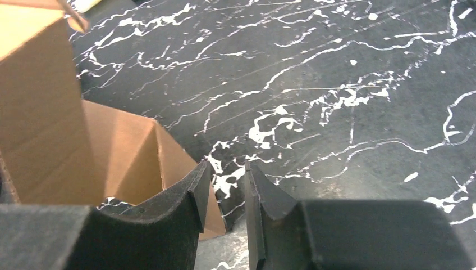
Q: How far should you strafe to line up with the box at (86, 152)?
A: left by 6.6 cm
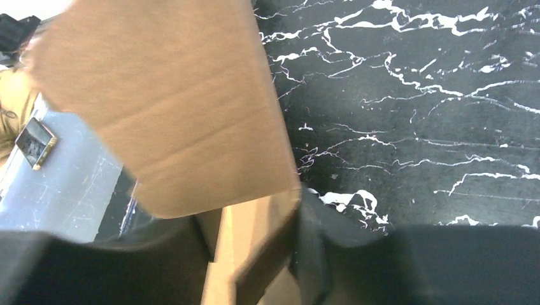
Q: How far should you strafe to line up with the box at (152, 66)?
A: left by 1.8 cm
